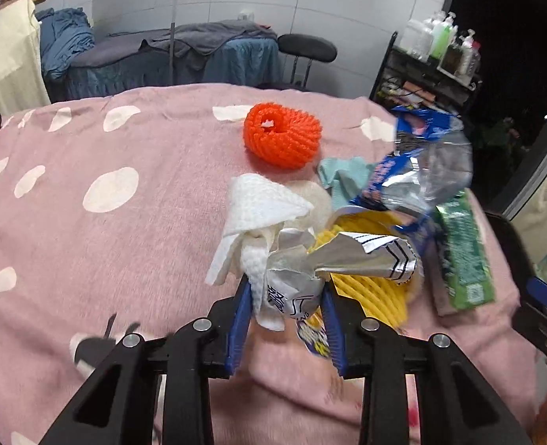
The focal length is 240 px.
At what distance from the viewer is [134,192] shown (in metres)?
0.206

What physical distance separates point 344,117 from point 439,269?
236 mm

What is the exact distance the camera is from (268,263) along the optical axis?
107 mm

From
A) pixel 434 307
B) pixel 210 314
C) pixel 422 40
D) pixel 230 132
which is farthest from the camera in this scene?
pixel 422 40

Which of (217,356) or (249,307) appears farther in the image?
(249,307)

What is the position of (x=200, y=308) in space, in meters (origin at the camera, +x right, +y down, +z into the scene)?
(-0.047, 0.055, 0.145)

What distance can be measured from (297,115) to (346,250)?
18.3 cm

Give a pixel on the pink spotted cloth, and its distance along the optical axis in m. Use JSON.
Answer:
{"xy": [88, 249], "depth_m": 0.161}

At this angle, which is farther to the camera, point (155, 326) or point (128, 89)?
point (128, 89)

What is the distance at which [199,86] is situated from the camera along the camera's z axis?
356 mm

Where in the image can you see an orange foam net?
(282, 136)

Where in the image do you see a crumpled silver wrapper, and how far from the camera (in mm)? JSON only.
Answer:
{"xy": [286, 268], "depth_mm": 102}

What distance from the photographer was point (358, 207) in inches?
5.77

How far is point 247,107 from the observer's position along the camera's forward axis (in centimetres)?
31.1

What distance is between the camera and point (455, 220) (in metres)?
0.163

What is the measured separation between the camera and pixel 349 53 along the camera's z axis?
3.309 feet

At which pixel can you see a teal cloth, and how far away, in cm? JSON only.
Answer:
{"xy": [346, 178], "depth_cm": 20.2}

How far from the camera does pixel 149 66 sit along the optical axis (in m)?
0.731

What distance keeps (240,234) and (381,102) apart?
2.293 ft

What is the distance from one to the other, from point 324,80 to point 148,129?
1.209 metres

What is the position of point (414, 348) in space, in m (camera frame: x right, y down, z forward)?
(0.048, 0.044, 0.065)
